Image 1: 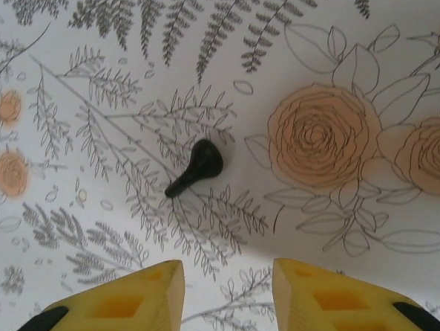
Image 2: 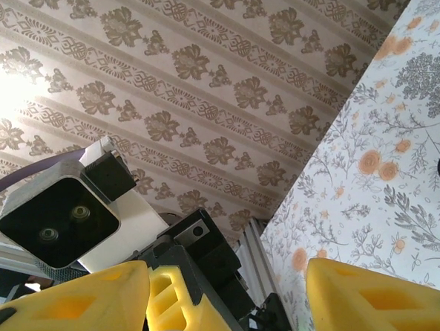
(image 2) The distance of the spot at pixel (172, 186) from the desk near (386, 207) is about 435 mm.
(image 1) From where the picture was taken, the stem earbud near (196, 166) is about 118 mm away.
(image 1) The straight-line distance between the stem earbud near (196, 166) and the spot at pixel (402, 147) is 76 mm.
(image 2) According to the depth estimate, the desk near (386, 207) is 383 mm from the camera.
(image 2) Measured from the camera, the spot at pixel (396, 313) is 59 mm away.
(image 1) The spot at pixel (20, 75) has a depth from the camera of 167 mm.
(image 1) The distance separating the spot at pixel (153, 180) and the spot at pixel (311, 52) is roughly 87 mm.
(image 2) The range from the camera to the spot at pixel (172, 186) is 665 mm.
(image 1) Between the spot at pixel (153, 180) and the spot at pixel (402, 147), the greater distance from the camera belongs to the spot at pixel (153, 180).
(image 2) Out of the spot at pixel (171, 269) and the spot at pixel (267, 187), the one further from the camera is the spot at pixel (267, 187).
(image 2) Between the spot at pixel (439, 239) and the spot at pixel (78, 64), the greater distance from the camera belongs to the spot at pixel (78, 64).
